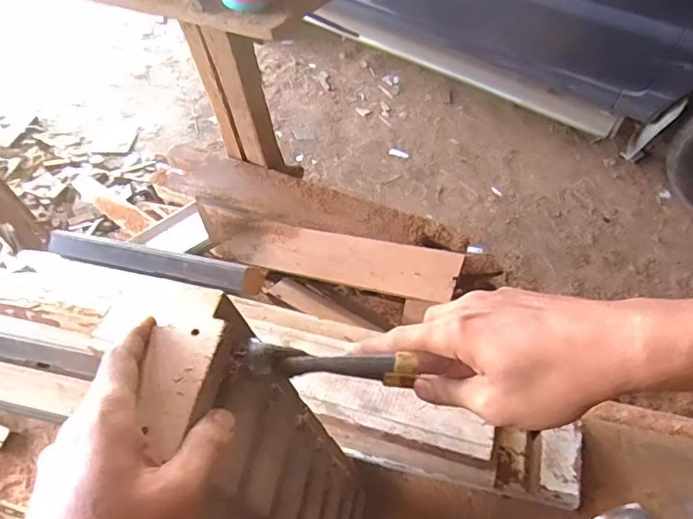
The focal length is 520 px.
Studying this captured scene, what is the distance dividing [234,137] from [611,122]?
56.40 inches

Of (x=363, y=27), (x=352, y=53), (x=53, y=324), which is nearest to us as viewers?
(x=53, y=324)

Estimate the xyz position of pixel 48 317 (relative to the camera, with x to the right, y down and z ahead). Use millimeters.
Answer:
(-530, 103, 917)

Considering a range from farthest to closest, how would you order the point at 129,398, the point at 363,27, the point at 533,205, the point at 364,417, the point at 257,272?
the point at 363,27
the point at 533,205
the point at 257,272
the point at 364,417
the point at 129,398

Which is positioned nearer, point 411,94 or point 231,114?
point 231,114

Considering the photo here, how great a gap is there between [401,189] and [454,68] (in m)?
0.597

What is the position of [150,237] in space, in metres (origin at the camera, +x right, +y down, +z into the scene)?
(-0.457, -0.051, 1.203)

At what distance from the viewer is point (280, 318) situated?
0.807 m

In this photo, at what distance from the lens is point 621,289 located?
1864mm

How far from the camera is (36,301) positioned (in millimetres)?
926

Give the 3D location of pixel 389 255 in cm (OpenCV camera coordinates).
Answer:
(8.8, -0.9, 106.1)

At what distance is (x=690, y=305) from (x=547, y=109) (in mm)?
1971

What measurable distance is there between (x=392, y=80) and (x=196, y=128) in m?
0.963

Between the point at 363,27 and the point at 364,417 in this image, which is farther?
the point at 363,27

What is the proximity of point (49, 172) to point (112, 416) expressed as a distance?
7.411 feet

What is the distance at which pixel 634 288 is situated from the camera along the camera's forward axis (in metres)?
1.850

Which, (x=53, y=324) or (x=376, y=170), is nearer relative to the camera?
(x=53, y=324)

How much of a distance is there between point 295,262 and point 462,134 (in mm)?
1385

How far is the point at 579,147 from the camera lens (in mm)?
2148

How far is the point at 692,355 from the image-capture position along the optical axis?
0.235 m

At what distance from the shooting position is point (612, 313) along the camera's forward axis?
263mm

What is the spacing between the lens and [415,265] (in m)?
1.035

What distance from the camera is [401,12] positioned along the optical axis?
211.0cm
